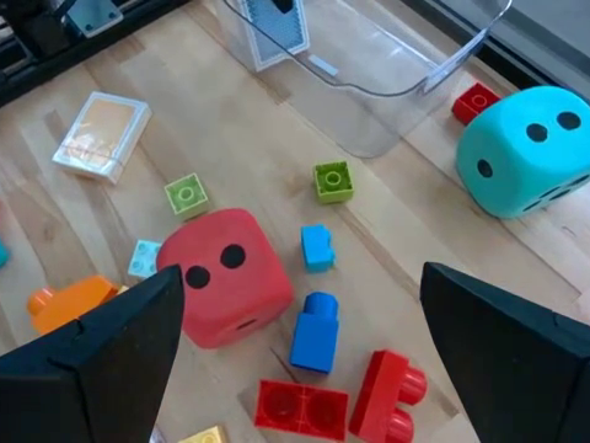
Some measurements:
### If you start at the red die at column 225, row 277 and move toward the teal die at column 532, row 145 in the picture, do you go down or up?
Up

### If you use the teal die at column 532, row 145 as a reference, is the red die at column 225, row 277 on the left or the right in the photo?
Left

